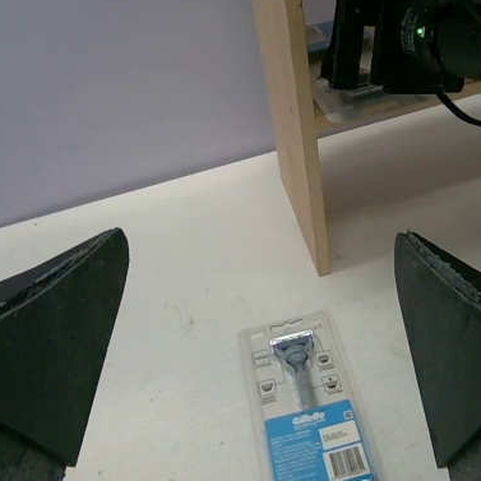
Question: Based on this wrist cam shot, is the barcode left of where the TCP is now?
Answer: no

